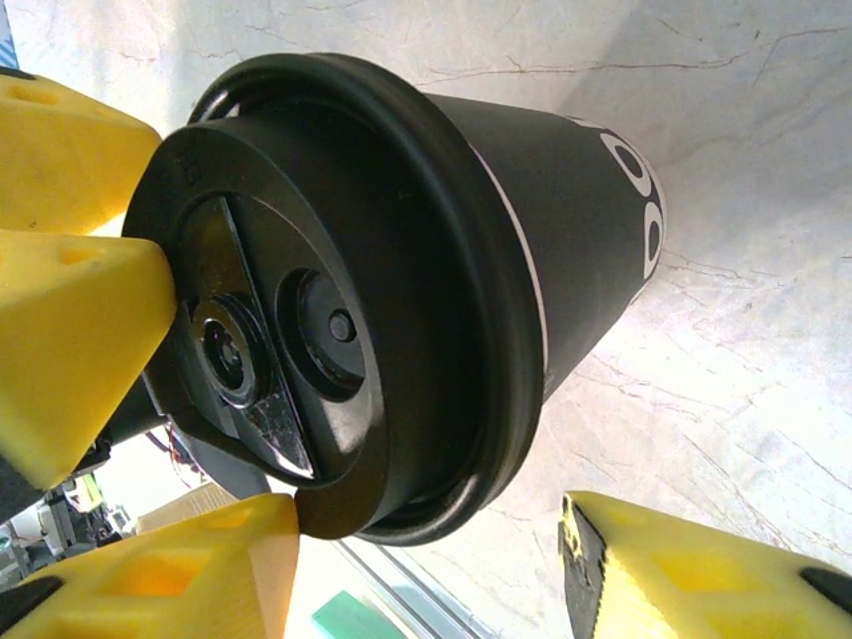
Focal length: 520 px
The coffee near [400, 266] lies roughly 5.2 centimeters from the fingertips.
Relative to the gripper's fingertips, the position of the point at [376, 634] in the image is lower.
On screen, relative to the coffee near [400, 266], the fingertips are lower.
